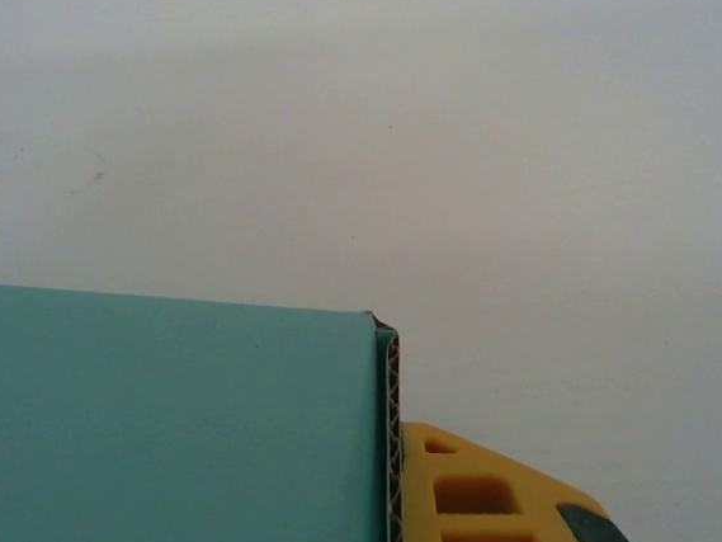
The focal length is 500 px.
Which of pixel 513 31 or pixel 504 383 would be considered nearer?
pixel 504 383

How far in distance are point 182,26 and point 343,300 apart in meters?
0.147

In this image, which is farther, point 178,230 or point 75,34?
point 75,34

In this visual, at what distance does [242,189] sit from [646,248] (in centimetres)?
14.2

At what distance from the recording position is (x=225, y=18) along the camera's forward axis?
216 millimetres

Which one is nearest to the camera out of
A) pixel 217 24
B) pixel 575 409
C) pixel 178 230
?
pixel 575 409

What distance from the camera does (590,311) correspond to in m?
0.156

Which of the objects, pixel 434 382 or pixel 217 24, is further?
pixel 217 24

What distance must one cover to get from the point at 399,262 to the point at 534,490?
0.107m

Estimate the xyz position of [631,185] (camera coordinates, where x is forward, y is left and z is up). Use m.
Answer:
(0.172, -0.096, 0.030)

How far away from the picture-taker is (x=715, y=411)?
5.58 inches

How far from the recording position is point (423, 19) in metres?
0.208

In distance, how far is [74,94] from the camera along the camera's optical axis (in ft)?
0.674

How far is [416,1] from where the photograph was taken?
212 millimetres

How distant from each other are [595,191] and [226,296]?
133mm

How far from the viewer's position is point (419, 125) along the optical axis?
0.616 ft

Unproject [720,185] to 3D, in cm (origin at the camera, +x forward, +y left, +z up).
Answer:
(16.9, -12.7, 3.0)

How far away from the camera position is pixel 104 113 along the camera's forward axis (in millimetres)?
200

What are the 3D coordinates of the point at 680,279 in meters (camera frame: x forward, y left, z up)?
(0.157, -0.105, -0.003)

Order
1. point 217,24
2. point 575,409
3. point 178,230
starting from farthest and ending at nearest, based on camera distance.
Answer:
point 217,24 → point 178,230 → point 575,409

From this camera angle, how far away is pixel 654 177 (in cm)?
17.2

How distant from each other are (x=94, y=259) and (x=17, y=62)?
0.353 feet

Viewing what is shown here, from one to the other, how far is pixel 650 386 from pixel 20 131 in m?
0.246
